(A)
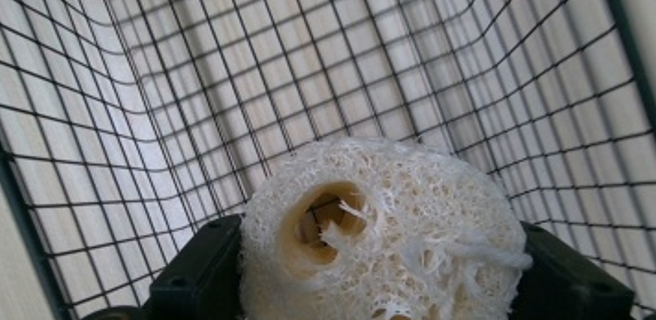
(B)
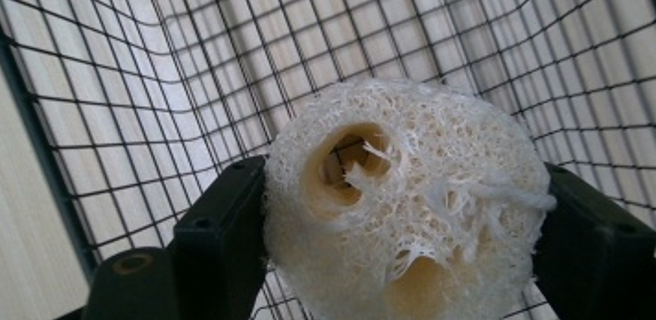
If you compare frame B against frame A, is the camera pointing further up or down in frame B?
down
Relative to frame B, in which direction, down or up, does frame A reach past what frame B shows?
up
